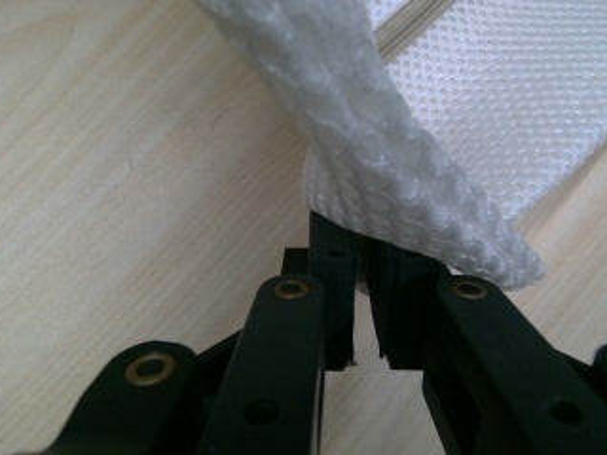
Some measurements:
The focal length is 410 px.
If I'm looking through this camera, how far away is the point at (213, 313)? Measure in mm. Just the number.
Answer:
129
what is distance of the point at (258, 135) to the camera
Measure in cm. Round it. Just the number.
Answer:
14
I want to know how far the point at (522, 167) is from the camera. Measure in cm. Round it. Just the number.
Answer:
13
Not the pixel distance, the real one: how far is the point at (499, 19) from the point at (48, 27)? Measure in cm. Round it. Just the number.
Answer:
15
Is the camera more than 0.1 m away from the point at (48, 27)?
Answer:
Yep
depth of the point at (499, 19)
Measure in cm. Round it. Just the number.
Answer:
14
